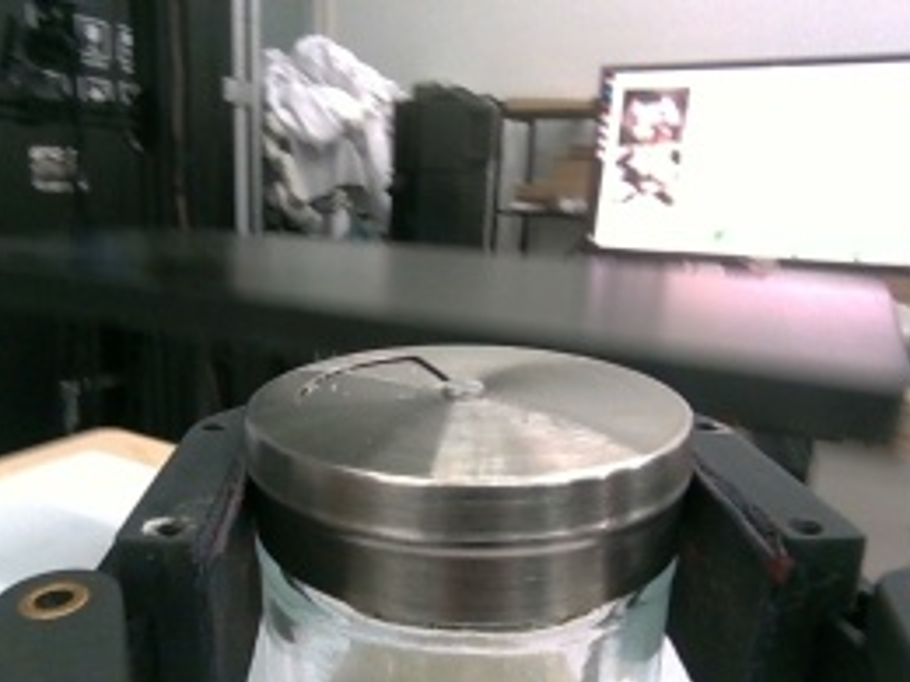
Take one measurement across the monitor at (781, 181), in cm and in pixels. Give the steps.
Real span ≈ 33.3 cm
Endpoints: (778, 257), (788, 61)
Apparent span = √((788 − 778)² + (257 − 61)²) = 196 px
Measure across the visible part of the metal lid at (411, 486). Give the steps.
Real span ≈ 4.5 cm
Endpoints: (257, 486), (684, 486)
Apparent span = 684 − 257 = 427 px
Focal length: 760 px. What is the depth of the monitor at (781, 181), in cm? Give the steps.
Depth = focal length × real span / apparent span = 760 × 33.3 / 196 = 129.1 cm
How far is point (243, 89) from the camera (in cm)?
250.1
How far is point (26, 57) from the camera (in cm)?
117.6
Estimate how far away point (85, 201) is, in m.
2.042
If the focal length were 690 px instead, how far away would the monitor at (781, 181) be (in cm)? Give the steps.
Depth = focal length × real span / apparent span = 690 × 33.3 / 196 = 117.2 cm
